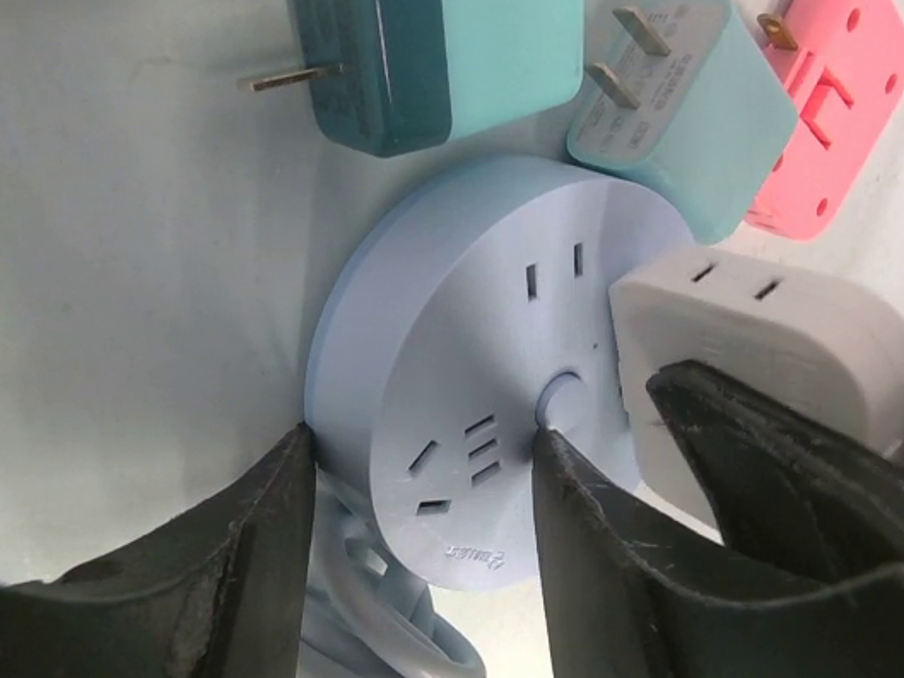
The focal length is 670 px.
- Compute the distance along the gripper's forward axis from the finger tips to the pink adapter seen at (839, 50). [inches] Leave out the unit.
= 3.8
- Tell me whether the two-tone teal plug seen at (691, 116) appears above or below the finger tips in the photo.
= above
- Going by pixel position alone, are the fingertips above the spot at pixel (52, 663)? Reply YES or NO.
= YES
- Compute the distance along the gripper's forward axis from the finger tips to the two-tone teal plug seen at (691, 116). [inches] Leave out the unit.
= 1.9
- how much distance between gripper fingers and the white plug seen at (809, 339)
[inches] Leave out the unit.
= 3.1
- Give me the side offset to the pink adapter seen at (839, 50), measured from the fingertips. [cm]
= 11.2 right
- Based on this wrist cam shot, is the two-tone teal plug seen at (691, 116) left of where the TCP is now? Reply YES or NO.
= NO
